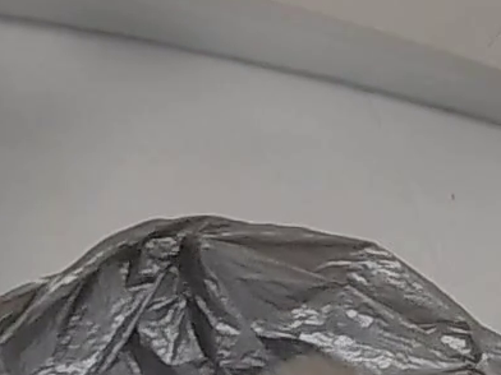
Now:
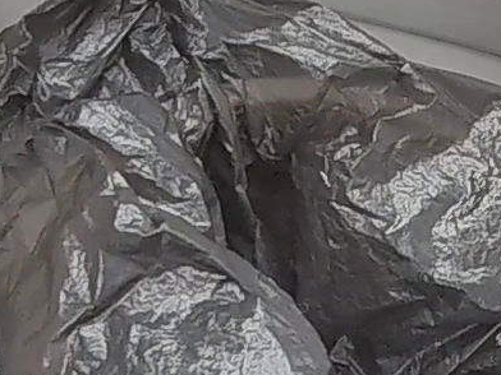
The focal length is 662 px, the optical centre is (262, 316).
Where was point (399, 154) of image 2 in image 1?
out of view
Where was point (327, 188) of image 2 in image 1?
out of view
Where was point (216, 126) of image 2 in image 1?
out of view
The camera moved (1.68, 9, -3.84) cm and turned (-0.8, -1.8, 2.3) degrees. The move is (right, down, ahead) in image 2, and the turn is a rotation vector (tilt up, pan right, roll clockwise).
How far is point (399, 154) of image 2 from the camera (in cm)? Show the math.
In image 1: out of view, so can't triangulate
Estimated depth: about 21.0 cm
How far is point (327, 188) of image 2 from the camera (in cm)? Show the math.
In image 1: out of view, so can't triangulate
Estimated depth: about 21.1 cm
